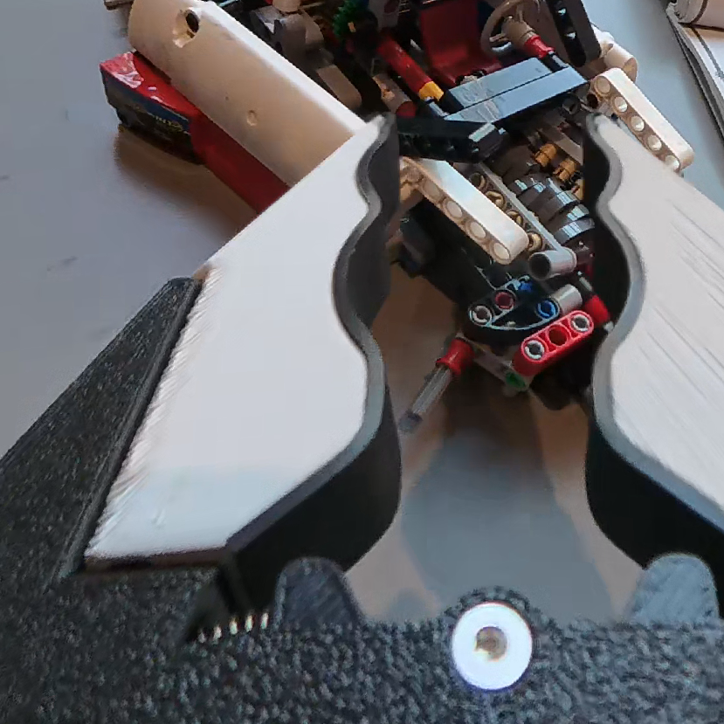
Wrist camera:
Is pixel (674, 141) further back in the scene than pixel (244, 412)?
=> Yes
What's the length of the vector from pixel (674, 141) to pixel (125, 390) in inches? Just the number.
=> 6.7
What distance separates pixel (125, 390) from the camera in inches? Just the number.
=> 3.4
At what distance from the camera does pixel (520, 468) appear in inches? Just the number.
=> 7.5
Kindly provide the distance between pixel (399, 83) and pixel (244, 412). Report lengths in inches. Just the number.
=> 6.3
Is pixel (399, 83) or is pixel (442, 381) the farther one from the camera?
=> pixel (399, 83)
